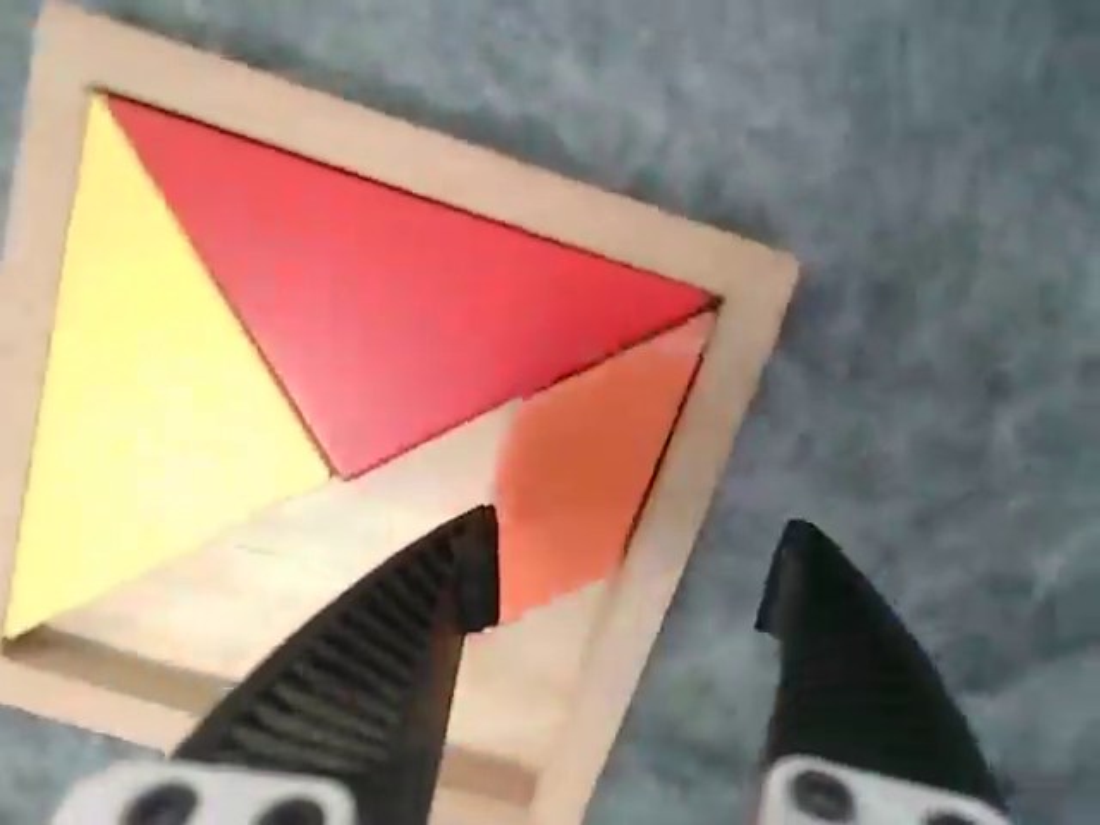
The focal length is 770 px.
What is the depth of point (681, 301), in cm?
12.4
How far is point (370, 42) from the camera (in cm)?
12.4
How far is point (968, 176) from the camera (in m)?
0.130
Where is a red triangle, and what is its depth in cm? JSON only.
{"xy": [378, 308], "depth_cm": 12.4}
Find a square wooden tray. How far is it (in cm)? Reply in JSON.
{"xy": [721, 447], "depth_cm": 13.1}
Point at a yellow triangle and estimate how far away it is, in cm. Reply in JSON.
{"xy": [138, 428], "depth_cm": 13.0}
